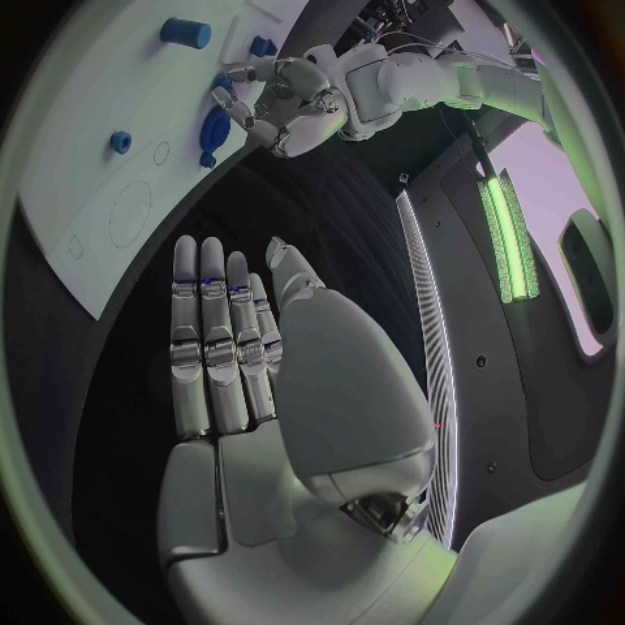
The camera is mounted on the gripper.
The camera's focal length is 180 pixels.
Query: In this image, which is closer: the spot at (384, 261) or the spot at (444, 193)? Reply in plain English.
Result: Weighing the spot at (384, 261) against the spot at (444, 193) for camera distance, the nearer is the spot at (384, 261).
Query: I'm trying to figure out if the spot at (427, 380) or the spot at (451, 401) is closer to the camera. Which? Reply in plain English.
Result: Between the spot at (451, 401) and the spot at (427, 380), the nearer to the camera turns out to be the spot at (451, 401).
Query: Compute the norm of the vector from the spot at (384, 261) to the spot at (430, 219). Reply in plain English.
Result: The distance from the spot at (384, 261) to the spot at (430, 219) is 1.39 m.
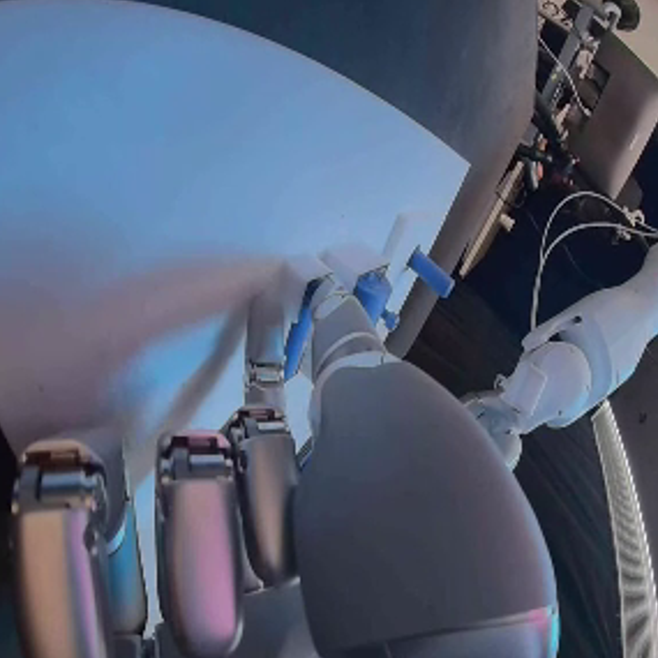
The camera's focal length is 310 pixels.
Query: In this image, which is closer: the spot at (195, 146) or the spot at (382, 105)? Reply in plain English.
Result: Weighing the spot at (195, 146) against the spot at (382, 105) for camera distance, the nearer is the spot at (195, 146).
Query: I'm trying to figure out if the spot at (365, 79) or the spot at (509, 88) is closer to the camera. Which? Reply in plain English.
Result: Between the spot at (509, 88) and the spot at (365, 79), the nearer to the camera turns out to be the spot at (365, 79).
Query: Compute the norm of the vector from the spot at (365, 79) to the spot at (509, 88). Reply in plain English.
Result: The distance from the spot at (365, 79) to the spot at (509, 88) is 0.31 m.
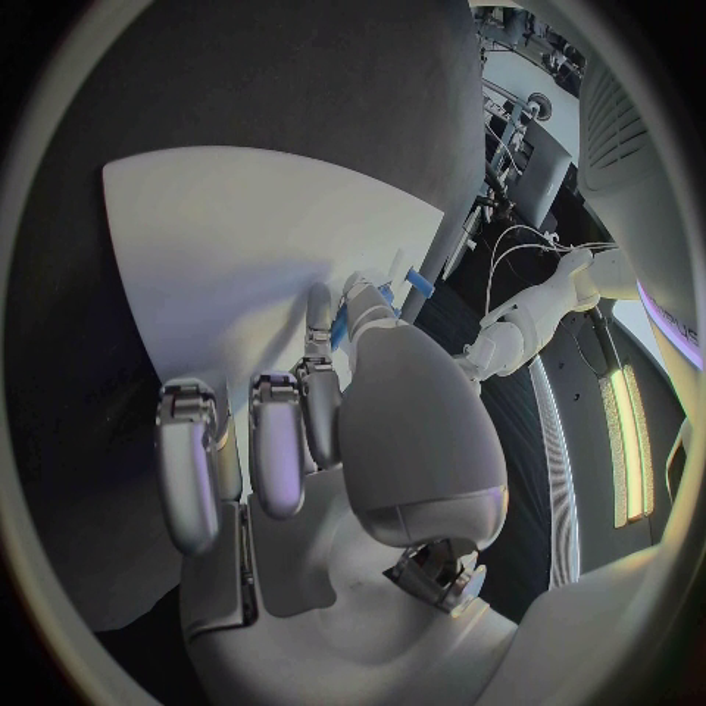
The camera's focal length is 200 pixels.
Query: In this image, which is closer: the spot at (391, 184) or the spot at (243, 336)? Reply in plain English.
Result: Weighing the spot at (391, 184) against the spot at (243, 336) for camera distance, the nearer is the spot at (243, 336).
Query: I'm trying to figure out if the spot at (212, 350) or the spot at (202, 272) is closer to the camera. Which? Reply in plain English.
Result: Between the spot at (202, 272) and the spot at (212, 350), the nearer to the camera turns out to be the spot at (202, 272).
Query: Compute the norm of the vector from the spot at (243, 336) to the spot at (278, 174). Reply in plain English.
Result: The distance from the spot at (243, 336) to the spot at (278, 174) is 0.07 m.
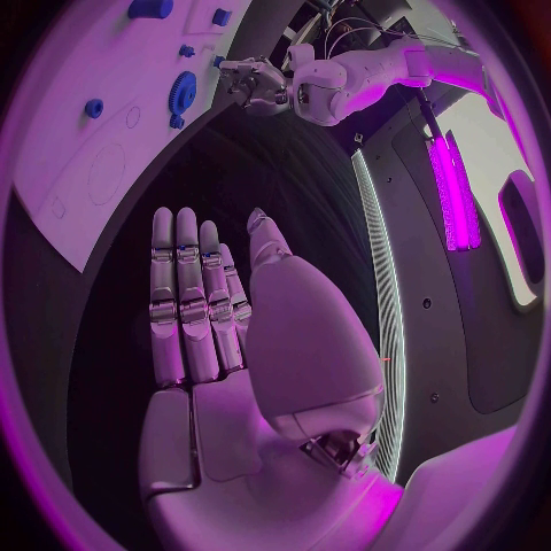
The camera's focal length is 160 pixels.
Query: In this image, which is closer: the spot at (351, 292) or the spot at (352, 133)? Reply in plain English.
Result: Weighing the spot at (351, 292) against the spot at (352, 133) for camera distance, the nearer is the spot at (351, 292).
Query: I'm trying to figure out if the spot at (338, 223) or the spot at (370, 122) is closer to the camera. Which? Reply in plain English.
Result: Between the spot at (370, 122) and the spot at (338, 223), the nearer to the camera turns out to be the spot at (338, 223).
Query: Compute the norm of the vector from the spot at (370, 235) to the spot at (338, 223). Reply in plain English.
Result: The distance from the spot at (370, 235) to the spot at (338, 223) is 1.05 m.
